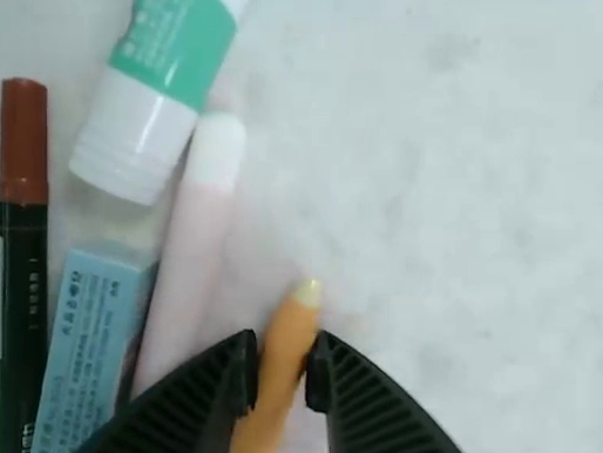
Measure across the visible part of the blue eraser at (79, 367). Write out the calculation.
Actual size ≈ 2.0 cm
Edges: (47, 362), (126, 376)
Size in the image = √((126 − 47)² + (376 − 362)²) = 80 px
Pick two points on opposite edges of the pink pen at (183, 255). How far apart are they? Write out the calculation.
Actual size ≈ 1.6 cm
Edges: (162, 250), (221, 264)
Size in the image = √((221 − 162)² + (264 − 250)²) = 61 px
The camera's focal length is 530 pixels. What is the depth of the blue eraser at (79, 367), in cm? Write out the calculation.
Depth = focal length × actual size / size in the image = 530 × 2.0 / 80 = 13.2 cm
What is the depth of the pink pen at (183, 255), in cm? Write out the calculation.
Depth = focal length × actual size / size in the image = 530 × 1.6 / 61 = 13.9 cm
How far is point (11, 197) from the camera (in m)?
0.130
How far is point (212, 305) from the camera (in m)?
0.150
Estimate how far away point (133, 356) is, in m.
0.140
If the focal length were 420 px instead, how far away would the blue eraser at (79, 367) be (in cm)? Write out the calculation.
Depth = focal length × actual size / size in the image = 420 × 2.0 / 80 = 10.5 cm
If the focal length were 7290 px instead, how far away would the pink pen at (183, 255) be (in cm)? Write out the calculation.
Depth = focal length × actual size / size in the image = 7290 × 1.6 / 61 = 191.2 cm
